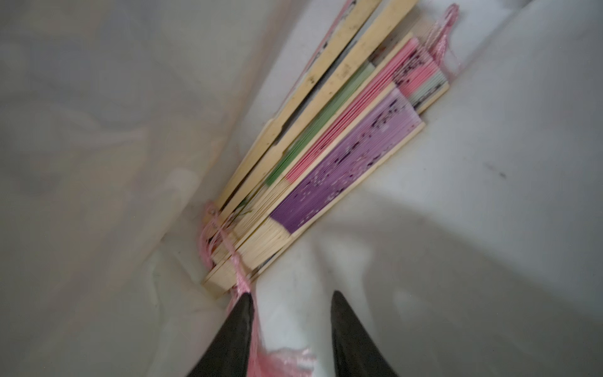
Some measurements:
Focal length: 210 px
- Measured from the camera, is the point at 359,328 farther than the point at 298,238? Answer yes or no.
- No
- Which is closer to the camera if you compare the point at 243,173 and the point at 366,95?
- The point at 366,95
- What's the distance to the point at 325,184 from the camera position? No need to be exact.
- 149 millimetres
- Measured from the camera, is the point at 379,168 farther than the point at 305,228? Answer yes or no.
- No
